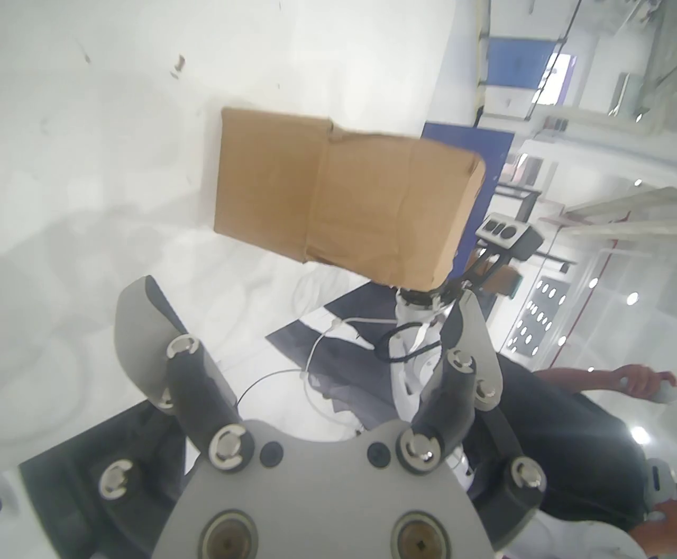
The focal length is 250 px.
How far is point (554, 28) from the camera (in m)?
2.659
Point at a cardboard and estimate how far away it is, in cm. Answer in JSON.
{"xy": [304, 189], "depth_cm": 13.7}
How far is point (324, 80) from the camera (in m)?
0.229
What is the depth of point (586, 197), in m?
4.956
